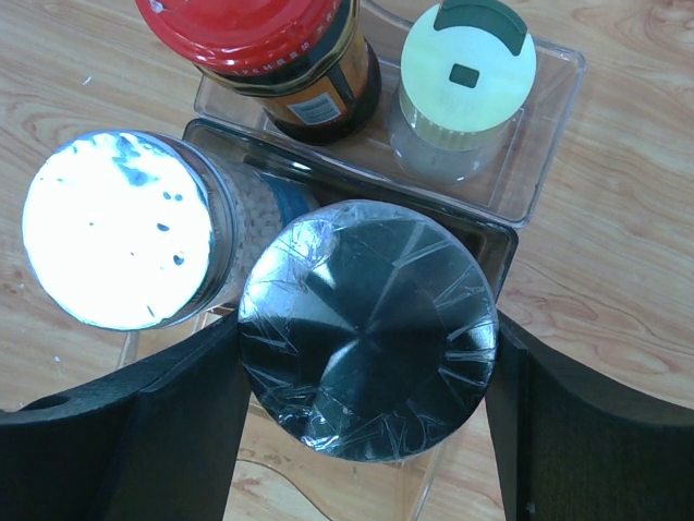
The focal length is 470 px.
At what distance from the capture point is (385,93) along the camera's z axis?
0.877ft

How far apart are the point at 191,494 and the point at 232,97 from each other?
0.235 m

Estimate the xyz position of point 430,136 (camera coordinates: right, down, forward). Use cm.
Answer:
(3.2, -4.7, 17.7)

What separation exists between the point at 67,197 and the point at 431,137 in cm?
12.1

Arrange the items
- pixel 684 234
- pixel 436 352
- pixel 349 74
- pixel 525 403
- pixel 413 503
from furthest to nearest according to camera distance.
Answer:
pixel 413 503 → pixel 684 234 → pixel 349 74 → pixel 436 352 → pixel 525 403

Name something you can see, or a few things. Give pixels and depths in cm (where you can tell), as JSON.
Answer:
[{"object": "silver-lidded jar", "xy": [117, 228], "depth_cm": 13.3}, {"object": "black-capped jar", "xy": [365, 348], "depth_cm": 12.0}, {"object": "yellow-capped shaker", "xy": [467, 64], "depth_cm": 15.6}, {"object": "red-lidded dark jar", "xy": [256, 32], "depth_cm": 13.8}, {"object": "clear organizer tray", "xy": [552, 137]}]

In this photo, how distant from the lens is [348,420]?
0.123m

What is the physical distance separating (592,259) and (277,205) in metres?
0.185

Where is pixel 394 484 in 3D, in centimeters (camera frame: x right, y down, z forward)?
(3.0, 13.7, 28.6)

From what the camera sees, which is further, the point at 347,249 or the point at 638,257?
the point at 638,257

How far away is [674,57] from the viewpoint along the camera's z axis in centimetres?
24.4

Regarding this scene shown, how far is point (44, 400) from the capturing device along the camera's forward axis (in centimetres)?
8.8

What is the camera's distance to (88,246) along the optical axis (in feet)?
0.442

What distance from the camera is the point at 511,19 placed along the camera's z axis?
15.3 centimetres

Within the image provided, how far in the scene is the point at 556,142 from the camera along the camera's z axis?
0.256 meters

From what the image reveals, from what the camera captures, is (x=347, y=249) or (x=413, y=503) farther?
(x=413, y=503)

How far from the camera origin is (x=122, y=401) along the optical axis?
0.259ft

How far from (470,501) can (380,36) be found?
0.282m
